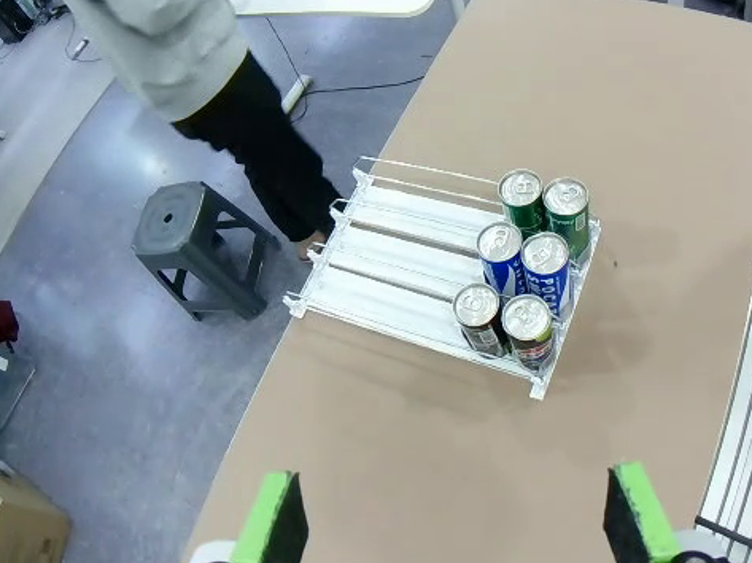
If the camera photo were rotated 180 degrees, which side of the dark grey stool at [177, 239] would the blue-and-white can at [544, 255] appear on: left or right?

left

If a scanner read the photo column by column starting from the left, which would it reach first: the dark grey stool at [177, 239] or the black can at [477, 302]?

the dark grey stool

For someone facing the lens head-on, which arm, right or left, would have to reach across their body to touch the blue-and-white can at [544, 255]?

right

